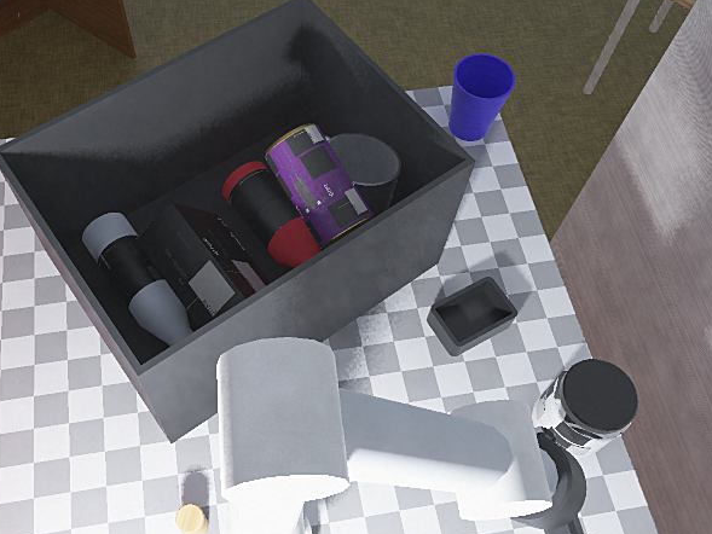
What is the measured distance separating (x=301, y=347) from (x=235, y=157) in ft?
2.17

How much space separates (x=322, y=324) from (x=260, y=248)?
0.16 meters

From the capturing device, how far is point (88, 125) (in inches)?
31.70

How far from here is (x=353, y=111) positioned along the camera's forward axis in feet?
3.06

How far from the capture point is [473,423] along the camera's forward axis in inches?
21.70

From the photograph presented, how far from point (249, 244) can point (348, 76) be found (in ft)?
0.81

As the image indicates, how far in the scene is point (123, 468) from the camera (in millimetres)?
825

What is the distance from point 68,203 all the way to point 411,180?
410mm

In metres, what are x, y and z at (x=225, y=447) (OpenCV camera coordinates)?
(-0.070, 0.096, 0.401)

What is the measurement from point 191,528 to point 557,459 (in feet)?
1.19

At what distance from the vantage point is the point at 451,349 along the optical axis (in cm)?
91.1

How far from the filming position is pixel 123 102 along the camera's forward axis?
815mm

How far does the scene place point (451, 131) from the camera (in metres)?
1.08

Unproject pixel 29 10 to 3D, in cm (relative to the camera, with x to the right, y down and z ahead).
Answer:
(-106.3, -83.8, 238.9)

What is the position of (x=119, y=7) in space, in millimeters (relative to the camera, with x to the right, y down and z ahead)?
(-690, -757, 2157)

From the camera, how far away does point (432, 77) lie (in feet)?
7.86

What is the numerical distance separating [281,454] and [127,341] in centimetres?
56.2

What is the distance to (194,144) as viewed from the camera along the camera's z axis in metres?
0.96
